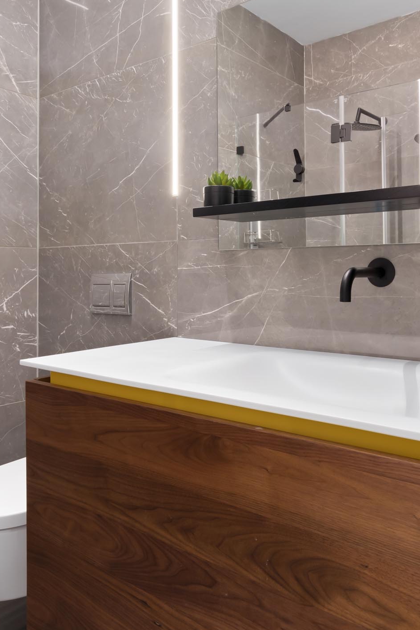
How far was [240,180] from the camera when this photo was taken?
144 cm

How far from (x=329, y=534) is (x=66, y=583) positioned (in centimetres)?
72

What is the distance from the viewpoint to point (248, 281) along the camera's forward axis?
4.99ft

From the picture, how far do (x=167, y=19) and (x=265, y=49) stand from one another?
46cm

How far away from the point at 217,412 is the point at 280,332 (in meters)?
0.57

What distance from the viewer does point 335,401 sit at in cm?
117

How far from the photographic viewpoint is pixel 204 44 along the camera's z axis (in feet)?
5.18

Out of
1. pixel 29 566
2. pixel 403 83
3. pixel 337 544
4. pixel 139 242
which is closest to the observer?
pixel 337 544

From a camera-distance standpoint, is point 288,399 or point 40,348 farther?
point 40,348

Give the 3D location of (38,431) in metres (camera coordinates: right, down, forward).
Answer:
(-0.37, 0.25, 1.29)

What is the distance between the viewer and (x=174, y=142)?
169cm

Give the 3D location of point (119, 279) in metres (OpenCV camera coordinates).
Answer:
(-0.30, -0.13, 1.88)

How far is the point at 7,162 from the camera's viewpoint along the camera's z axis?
2.11m

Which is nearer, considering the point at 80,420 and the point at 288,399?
the point at 288,399

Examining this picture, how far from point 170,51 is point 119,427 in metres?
1.20

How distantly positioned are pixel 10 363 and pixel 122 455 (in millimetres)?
1236

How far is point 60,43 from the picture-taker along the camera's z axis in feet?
6.81

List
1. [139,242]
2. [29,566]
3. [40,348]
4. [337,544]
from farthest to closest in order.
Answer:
[40,348], [139,242], [29,566], [337,544]

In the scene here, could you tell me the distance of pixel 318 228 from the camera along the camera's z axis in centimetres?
132

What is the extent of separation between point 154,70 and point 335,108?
2.40ft

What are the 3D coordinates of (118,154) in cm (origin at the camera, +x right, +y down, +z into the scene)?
(-31, -55, 187)

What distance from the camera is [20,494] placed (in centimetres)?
160

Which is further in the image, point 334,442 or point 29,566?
point 29,566
